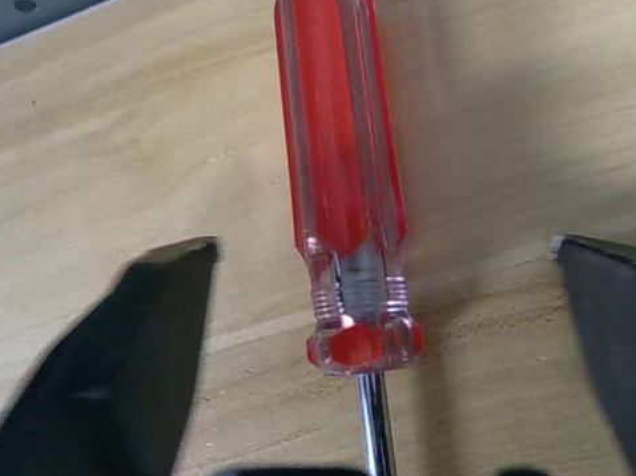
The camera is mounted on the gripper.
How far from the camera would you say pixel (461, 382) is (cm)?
11.5 cm
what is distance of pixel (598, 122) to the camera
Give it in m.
0.114 m
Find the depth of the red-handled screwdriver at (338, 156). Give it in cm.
10.7 cm
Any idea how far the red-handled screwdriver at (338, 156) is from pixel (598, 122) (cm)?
6.0 cm
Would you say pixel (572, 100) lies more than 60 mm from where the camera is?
yes
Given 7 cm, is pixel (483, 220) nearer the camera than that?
no
